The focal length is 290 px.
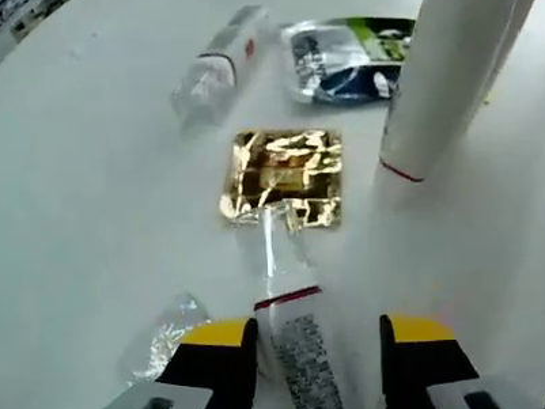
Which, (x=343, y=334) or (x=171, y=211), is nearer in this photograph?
(x=343, y=334)

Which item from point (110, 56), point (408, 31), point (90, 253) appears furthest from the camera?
point (110, 56)

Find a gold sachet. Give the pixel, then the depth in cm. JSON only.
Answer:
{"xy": [282, 177], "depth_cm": 16.0}

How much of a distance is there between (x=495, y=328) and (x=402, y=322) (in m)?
0.074

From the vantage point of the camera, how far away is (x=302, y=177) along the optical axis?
0.520 ft

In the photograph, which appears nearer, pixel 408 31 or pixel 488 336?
pixel 488 336

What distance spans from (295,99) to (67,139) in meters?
0.207

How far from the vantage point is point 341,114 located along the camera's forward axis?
176 mm

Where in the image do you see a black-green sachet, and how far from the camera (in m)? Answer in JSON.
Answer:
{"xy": [348, 60], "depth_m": 0.194}

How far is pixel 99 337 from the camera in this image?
0.132 meters

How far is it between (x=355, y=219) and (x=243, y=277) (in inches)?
2.51

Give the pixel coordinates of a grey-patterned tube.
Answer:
(314, 386)

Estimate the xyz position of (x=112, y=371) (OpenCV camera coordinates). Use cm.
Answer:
(-9.3, 9.2, 12.3)

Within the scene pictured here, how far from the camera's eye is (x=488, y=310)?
0.110 metres

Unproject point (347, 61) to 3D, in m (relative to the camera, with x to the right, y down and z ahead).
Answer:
(0.054, -0.108, 0.194)

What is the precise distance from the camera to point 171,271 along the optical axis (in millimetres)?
145

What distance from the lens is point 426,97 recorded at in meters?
0.075

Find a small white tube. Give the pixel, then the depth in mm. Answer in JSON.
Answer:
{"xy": [220, 78], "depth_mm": 180}

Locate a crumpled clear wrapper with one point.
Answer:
(165, 337)

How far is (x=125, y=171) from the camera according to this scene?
180 mm

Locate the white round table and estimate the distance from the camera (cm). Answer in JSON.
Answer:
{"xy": [64, 188], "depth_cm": 18.4}

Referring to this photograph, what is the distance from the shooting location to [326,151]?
16.4 centimetres

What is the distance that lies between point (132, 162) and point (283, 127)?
0.106 m
